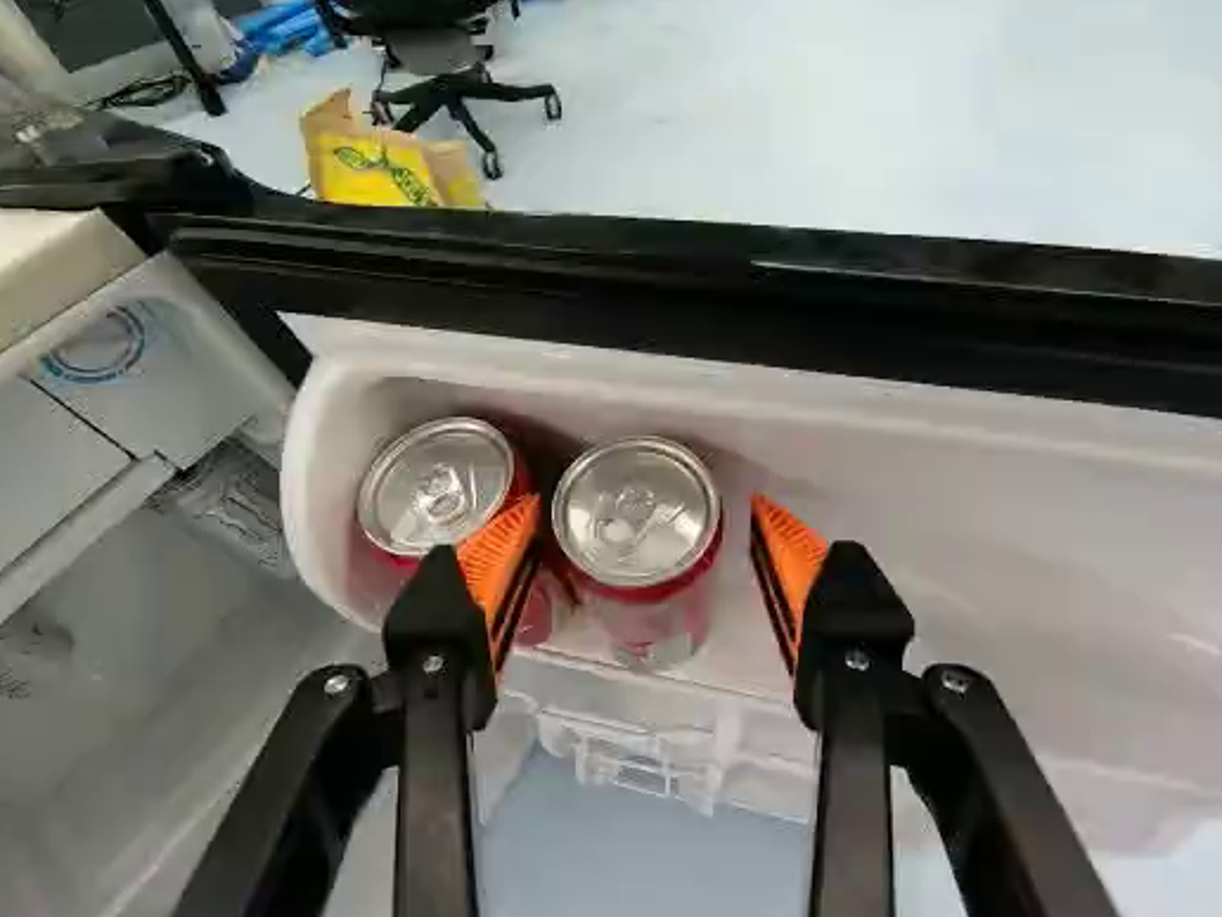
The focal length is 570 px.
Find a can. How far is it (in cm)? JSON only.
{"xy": [635, 508], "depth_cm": 18.0}
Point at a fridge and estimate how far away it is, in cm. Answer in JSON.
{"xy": [1100, 456], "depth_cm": 15.3}
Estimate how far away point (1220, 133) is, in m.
1.63
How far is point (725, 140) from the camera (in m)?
1.75
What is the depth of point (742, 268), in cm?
14.4
